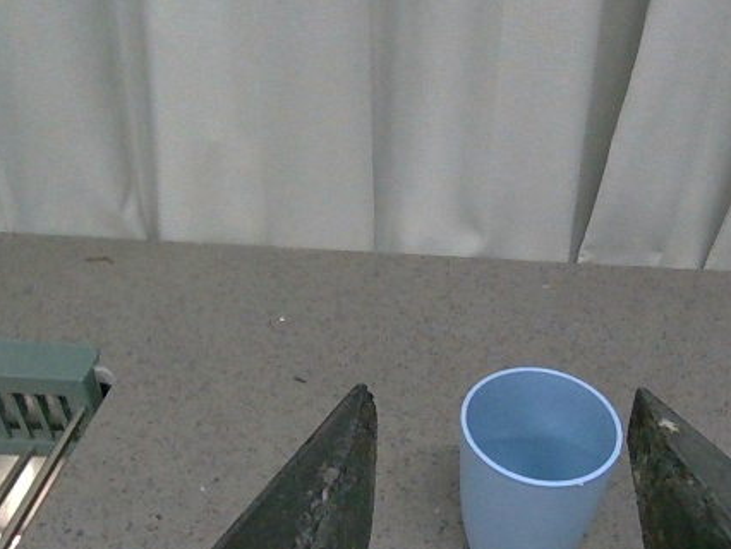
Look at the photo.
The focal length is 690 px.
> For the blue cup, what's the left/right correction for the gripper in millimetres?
Right 37mm
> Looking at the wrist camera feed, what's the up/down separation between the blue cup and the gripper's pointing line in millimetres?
Down 171mm
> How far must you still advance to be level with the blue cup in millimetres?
~141mm
